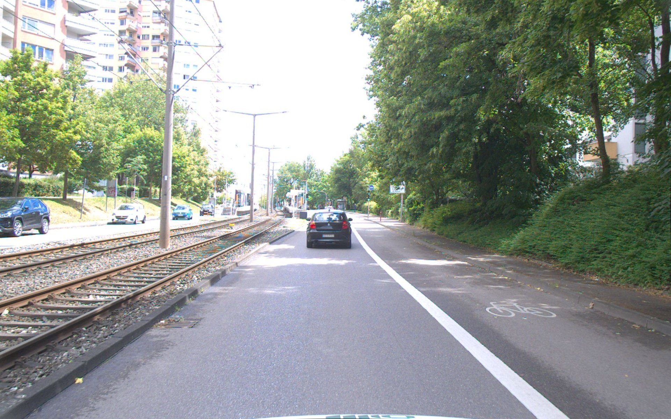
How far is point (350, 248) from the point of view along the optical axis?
69.1 feet

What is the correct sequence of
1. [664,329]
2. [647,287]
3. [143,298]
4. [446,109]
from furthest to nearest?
[446,109], [647,287], [143,298], [664,329]

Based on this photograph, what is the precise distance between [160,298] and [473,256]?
1026cm

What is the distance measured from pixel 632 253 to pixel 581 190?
4419mm

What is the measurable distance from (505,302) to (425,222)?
27619 millimetres

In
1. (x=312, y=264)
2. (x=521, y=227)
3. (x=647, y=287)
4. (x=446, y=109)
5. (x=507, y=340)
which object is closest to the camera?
(x=507, y=340)

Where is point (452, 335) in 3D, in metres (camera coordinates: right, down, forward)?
(1.35, 1.50, 6.82)

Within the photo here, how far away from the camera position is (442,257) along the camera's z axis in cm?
1805

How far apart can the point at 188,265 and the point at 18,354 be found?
31.7 feet

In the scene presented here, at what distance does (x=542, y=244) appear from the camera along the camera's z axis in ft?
52.0

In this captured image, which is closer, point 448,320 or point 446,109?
point 448,320

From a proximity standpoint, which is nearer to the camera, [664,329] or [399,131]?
[664,329]

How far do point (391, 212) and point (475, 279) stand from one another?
61.1m

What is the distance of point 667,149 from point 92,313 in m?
10.3

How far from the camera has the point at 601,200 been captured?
14.3m

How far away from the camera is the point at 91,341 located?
21.2 feet

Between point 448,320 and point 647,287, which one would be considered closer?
point 448,320

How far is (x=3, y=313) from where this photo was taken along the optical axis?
7.93 m

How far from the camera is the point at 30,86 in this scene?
34.8m

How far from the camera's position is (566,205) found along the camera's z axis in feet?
51.0

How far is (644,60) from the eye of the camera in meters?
12.8

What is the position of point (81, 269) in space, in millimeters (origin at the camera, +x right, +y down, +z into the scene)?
(-6410, 1484, 13920)

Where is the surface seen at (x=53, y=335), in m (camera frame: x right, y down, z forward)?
(-3.24, 1.40, 6.37)
